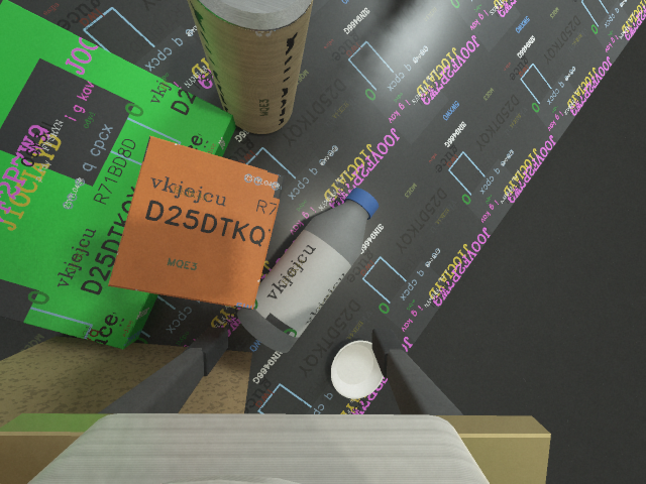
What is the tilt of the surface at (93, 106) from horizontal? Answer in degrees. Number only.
0
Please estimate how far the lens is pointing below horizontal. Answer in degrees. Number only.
77
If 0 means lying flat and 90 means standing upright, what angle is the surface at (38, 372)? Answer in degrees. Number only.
90
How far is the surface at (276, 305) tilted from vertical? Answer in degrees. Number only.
68
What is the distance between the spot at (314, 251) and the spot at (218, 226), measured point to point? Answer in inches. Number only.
3.8
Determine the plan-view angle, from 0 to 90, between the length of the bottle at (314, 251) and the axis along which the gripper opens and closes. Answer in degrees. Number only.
52
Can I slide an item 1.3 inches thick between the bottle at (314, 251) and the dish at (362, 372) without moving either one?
yes
